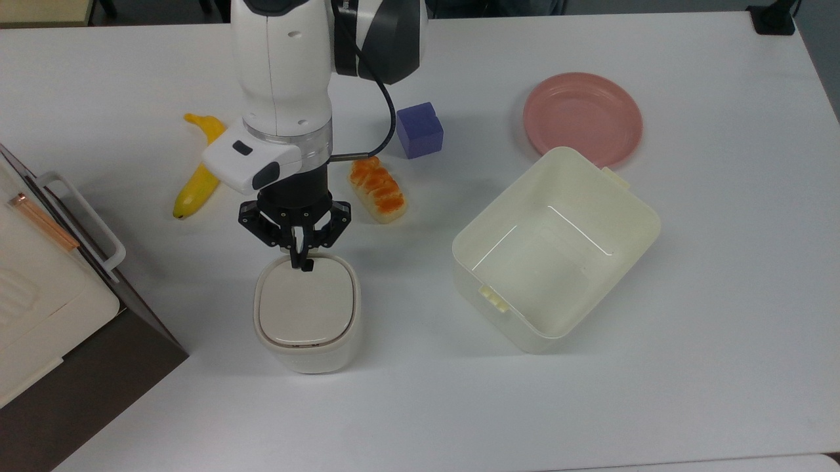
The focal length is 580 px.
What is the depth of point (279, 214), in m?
0.661
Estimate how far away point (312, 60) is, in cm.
51.3
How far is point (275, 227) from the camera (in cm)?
71.4
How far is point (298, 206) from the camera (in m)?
0.632
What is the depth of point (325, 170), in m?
0.629
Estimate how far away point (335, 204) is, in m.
0.685
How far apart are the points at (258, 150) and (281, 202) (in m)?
0.083
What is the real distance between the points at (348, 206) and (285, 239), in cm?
8.6
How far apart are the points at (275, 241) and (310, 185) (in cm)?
11.8
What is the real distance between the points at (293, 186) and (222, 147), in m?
0.081
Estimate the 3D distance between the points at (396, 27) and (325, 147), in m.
0.137
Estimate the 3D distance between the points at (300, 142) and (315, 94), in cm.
5.1
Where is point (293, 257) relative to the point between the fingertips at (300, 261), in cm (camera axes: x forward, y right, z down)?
-2.4, -0.5, -0.7
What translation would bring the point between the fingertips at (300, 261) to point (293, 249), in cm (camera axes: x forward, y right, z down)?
-3.4, -0.3, -1.7
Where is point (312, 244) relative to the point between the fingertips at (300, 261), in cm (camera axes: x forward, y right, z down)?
-4.0, 2.2, -2.3
